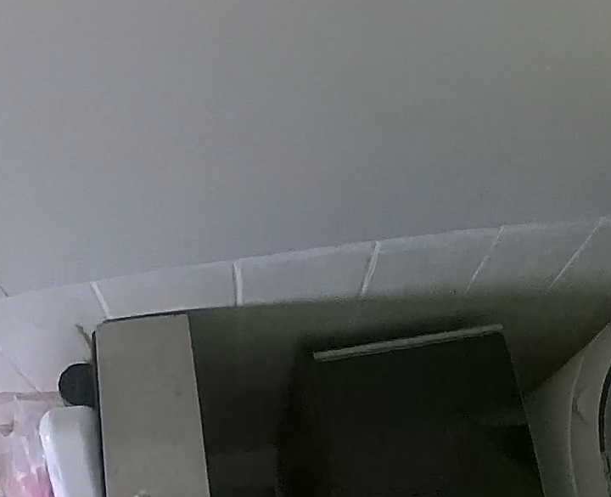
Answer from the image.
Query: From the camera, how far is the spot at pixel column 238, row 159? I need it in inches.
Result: 13.5 in, roughly.
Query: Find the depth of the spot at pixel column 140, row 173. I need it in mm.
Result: Close to 332 mm.
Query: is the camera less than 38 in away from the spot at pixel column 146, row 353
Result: yes
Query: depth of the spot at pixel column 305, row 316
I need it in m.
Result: That's 0.532 m.
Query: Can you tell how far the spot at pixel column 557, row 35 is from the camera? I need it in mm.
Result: That's 303 mm.
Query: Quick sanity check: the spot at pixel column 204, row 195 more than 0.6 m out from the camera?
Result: no
